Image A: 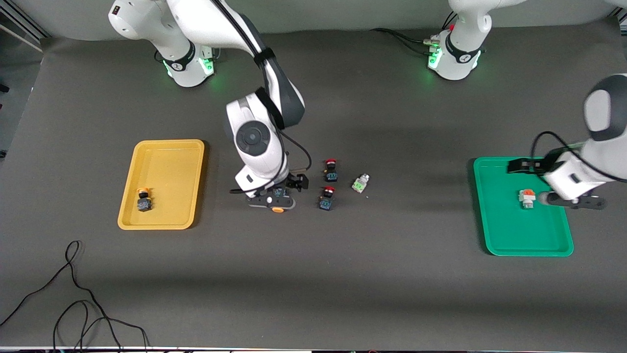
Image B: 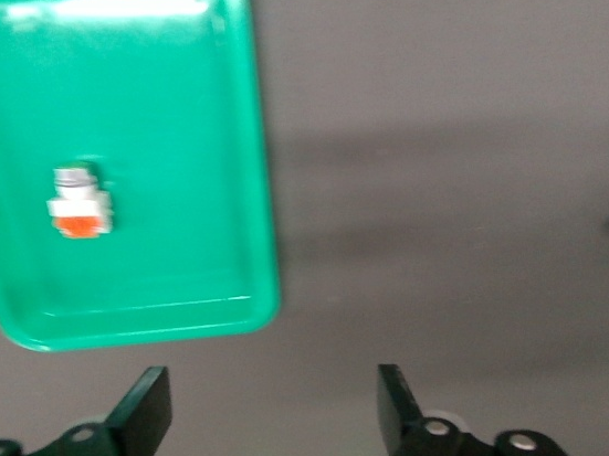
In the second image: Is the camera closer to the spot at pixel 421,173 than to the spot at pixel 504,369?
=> yes
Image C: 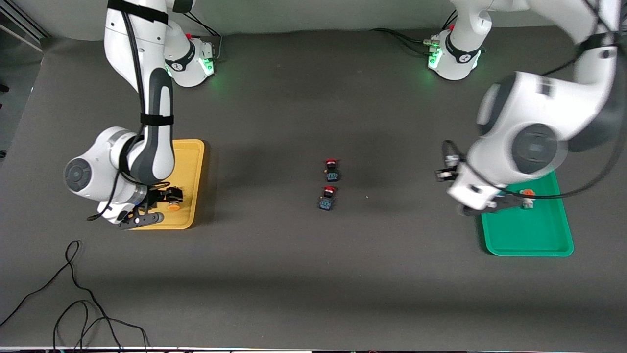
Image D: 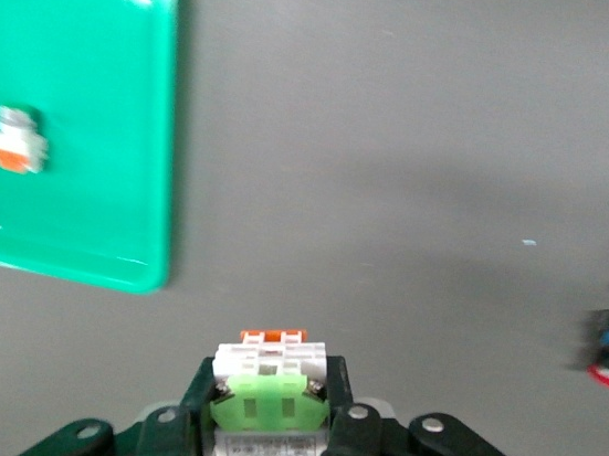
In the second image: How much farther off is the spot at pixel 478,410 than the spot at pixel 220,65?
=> 174 millimeters
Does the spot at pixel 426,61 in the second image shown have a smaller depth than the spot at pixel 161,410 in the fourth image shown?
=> no
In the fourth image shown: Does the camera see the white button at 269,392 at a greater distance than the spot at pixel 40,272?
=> no
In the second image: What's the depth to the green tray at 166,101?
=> 366 millimeters
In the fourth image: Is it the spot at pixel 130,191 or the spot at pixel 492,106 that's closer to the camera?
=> the spot at pixel 492,106
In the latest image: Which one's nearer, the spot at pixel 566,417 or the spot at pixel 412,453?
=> the spot at pixel 412,453
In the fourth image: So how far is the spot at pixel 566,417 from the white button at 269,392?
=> 510 millimeters
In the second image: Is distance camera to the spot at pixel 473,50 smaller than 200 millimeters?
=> no
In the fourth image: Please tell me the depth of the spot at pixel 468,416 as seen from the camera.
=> 510 millimeters
